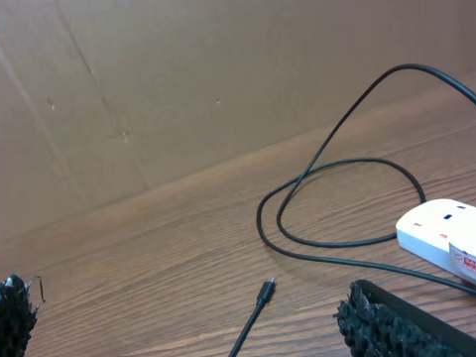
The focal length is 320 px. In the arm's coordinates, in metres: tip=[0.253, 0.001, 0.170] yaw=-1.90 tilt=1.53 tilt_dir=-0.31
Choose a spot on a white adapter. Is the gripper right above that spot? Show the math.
White adapter: at (457, 234)
Spot straight below the gripper: below the picture
Error right in the picture ≈ 0.161 m
Error up in the picture ≈ 0.135 m
Picture right, in the arm's axes = (cos(yaw), sin(yaw)) = (cos(-1.90), sin(-1.90)) = (-0.323, -0.946)
Picture up, in the arm's axes = (-sin(yaw), cos(yaw)) = (0.946, -0.323)
Move = error right × picture right + error up × picture up = 0.161 × (-0.323, -0.946) + 0.135 × (0.946, -0.323) = (0.076, -0.196) m
Target = tip + move = (0.253, 0.001) + (0.076, -0.196) = (0.329, -0.195) m
Length of the move = √(0.076² + (-0.196)²) = 0.210 m
Lined up (within 0.02 m)? 0.210 ≥ 0.02, so no
